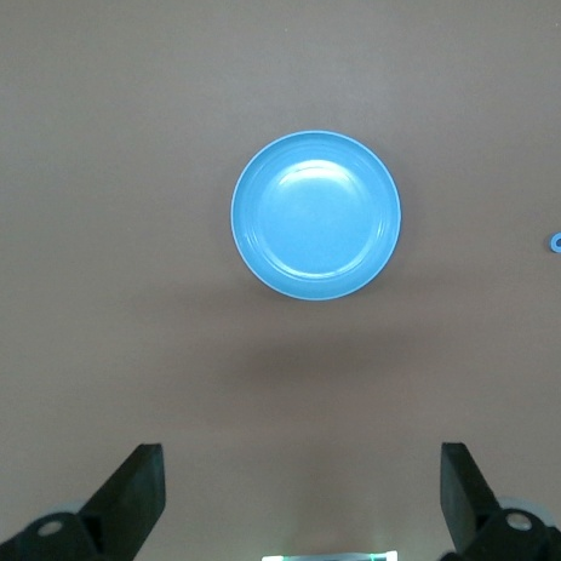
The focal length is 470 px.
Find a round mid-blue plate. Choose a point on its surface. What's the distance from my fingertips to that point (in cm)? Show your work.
Where the fingertips would meet: at (303, 453), depth ~ 16.4 cm
Round mid-blue plate: at (314, 212), depth ~ 56.4 cm
Forward = object depth - fingertip depth = 56.4 - 16.4 = 40.0 cm
Right of the fingertips ~ -1.2 cm
Down from the fingertips ~ -13.8 cm
Distance = sqrt(forward**2 + right**2 + down**2) = sqrt(40.0**2 + (-1.2)**2 + (-13.8)**2) = 42.3 cm
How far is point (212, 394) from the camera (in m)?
0.607
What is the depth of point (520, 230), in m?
0.584
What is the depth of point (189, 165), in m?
0.554
